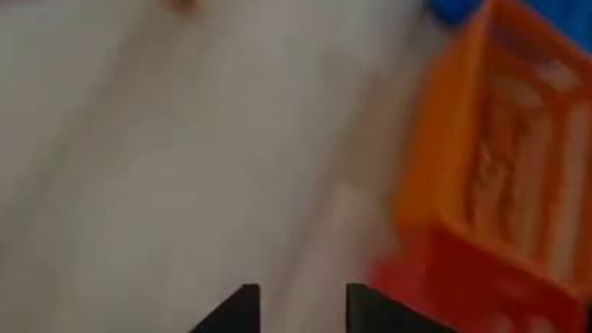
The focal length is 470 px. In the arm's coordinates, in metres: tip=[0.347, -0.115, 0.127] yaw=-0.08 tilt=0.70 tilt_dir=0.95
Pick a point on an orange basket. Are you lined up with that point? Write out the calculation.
Orange basket: at (509, 161)
Where the gripper would land, going straight down: (183, 327)
Error right in the image ≈ 0.219 m
Error up in the image ≈ 0.114 m
Image right, in the arm's axes = (cos(yaw), sin(yaw)) = (cos(-0.08), sin(-0.08)) = (0.997, -0.080)
Image up, in the arm's axes = (-sin(yaw), cos(yaw)) = (0.080, 0.997)
Move = error right × image right + error up × image up = 0.219 × (0.997, -0.080) + 0.114 × (0.080, 0.997) = (0.227, 0.096) m
Target = tip + move = (0.347, -0.115) + (0.227, 0.096) = (0.574, -0.019) m
Distance to move = √(0.227² + 0.096²) = 0.246 m
Lined up (within 0.02 m)? 0.246 ≥ 0.02, so no
